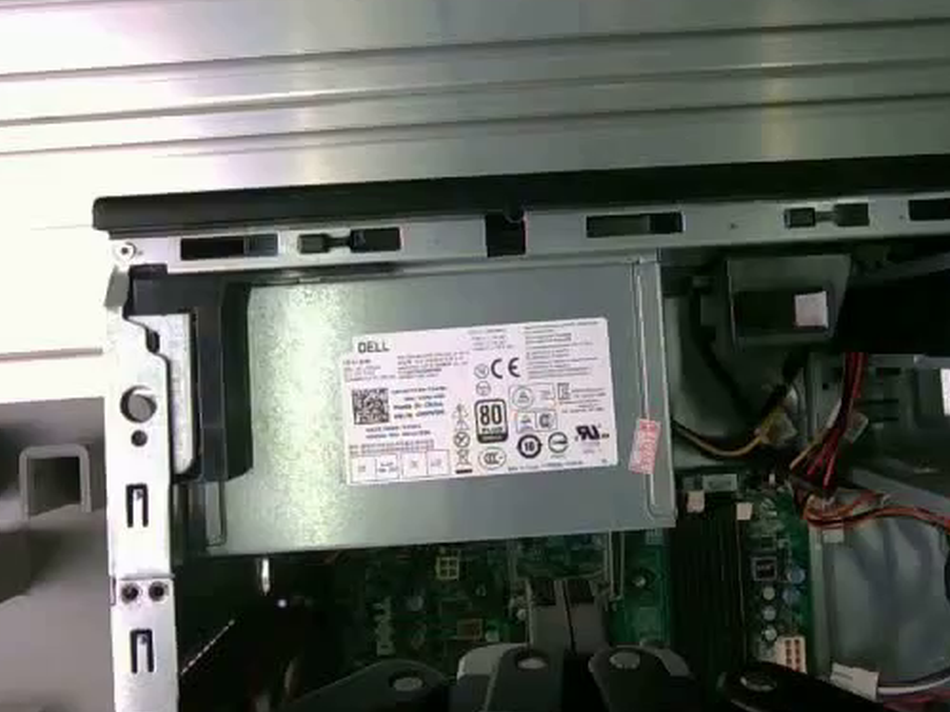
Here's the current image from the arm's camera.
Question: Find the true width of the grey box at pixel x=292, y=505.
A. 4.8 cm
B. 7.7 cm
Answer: B. 7.7 cm

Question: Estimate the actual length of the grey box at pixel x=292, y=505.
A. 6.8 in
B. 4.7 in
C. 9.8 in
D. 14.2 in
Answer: B. 4.7 in

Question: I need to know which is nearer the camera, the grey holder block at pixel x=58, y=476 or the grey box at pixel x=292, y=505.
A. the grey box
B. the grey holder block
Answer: A. the grey box

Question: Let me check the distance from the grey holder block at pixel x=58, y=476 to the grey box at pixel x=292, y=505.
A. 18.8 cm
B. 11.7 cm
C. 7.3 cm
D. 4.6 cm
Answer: A. 18.8 cm

